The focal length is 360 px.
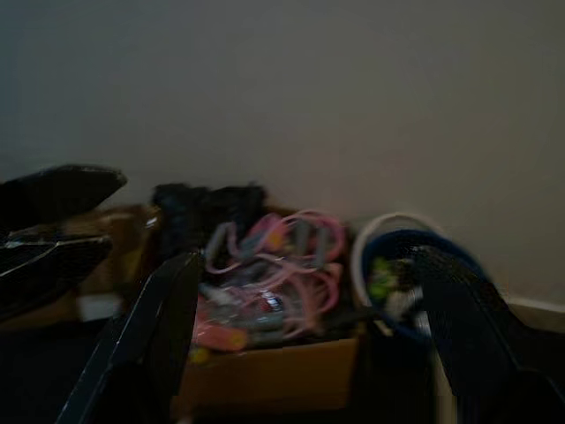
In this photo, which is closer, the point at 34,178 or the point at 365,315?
the point at 34,178

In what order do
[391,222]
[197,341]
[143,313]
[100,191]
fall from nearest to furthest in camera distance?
[143,313]
[100,191]
[197,341]
[391,222]

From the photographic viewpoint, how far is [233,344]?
59.0 centimetres

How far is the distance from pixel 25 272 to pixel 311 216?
0.656m

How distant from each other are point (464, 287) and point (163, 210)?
30.61 inches

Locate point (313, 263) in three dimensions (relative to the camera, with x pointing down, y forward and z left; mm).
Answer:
(108, 691, -59)

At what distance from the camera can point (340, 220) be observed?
830 mm

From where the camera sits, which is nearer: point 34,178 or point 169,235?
point 34,178

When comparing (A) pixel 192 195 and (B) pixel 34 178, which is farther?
(A) pixel 192 195

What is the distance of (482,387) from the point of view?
73 millimetres

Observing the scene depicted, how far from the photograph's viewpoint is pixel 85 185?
20.7 cm

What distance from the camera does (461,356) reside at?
0.081m

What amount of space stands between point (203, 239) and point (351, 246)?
0.315m

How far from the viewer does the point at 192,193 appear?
80.6cm

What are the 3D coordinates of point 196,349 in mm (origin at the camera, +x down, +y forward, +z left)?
(233, 588, 143)

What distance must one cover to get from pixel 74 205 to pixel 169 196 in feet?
1.981

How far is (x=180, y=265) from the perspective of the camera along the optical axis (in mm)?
92

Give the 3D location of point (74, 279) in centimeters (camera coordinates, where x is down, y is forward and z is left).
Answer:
(3.0, 15.0, 8.8)

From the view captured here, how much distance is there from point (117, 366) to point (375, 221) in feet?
2.351

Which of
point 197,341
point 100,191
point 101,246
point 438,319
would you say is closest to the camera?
point 438,319

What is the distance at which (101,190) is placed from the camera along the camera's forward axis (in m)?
0.217

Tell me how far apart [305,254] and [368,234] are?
138 millimetres

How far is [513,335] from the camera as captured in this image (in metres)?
0.067
